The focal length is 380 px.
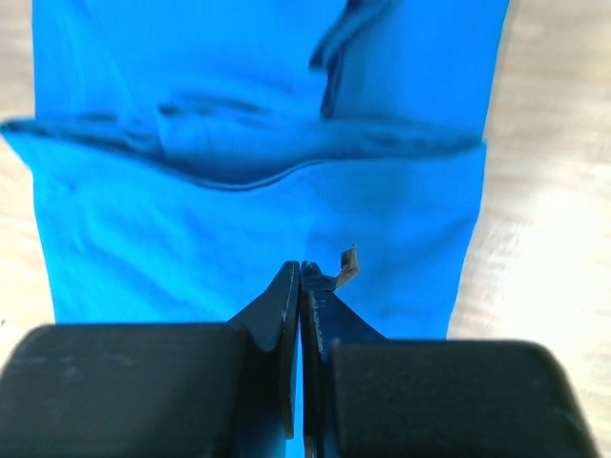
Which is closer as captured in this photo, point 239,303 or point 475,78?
point 475,78

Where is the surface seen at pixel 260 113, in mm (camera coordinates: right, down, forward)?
(-19, -46, 148)

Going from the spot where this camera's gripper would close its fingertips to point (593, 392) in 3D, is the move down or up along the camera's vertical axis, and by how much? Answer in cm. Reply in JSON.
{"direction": "down", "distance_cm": 5.1}

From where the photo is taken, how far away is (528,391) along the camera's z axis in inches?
1.23

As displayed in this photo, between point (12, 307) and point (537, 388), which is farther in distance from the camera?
point (12, 307)

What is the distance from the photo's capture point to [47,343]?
3.4 centimetres

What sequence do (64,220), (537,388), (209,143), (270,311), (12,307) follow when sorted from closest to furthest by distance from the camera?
(537,388), (270,311), (209,143), (64,220), (12,307)

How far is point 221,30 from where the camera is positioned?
144 millimetres

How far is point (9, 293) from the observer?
0.262m

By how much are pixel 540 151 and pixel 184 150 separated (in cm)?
14.5

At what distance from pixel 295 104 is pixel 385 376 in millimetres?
126

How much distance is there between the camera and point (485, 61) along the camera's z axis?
136 mm

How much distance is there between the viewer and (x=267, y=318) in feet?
0.292

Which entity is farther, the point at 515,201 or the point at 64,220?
the point at 64,220

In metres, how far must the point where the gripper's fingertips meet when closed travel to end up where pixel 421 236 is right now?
0.051

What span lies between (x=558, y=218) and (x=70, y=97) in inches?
9.00

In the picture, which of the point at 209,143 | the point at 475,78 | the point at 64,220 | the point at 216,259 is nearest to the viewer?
the point at 475,78

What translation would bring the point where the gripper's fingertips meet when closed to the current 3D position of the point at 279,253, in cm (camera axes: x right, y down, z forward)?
(-1.0, -0.7, 2.4)

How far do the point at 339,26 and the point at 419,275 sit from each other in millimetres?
100

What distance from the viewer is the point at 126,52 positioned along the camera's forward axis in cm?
16.5

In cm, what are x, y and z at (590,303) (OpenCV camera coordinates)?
(11.4, 3.0, 14.8)

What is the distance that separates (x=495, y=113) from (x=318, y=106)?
70 millimetres

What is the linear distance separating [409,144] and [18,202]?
245 millimetres

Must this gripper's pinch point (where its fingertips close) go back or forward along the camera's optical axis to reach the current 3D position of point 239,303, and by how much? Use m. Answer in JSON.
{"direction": "forward", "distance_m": 0.036}

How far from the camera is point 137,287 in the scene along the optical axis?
20.1 cm

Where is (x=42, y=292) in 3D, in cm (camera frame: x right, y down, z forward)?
(-17.9, 4.3, 25.0)

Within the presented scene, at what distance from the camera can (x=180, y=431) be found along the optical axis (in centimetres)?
2.9
